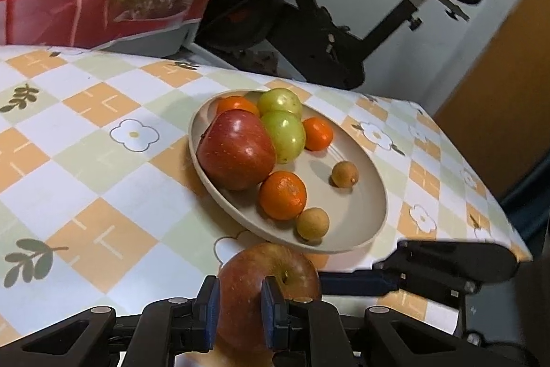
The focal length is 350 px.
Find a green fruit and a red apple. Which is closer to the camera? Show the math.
Green fruit: at (286, 129), depth ≈ 29.7 cm
Red apple: at (236, 154), depth ≈ 24.3 cm
Compare the depths: 24.3 < 29.7
Closer: red apple
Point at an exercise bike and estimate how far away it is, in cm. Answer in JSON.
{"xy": [249, 10], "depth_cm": 119.4}
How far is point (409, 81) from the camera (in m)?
1.310
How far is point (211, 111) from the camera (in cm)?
31.6
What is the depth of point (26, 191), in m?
0.219
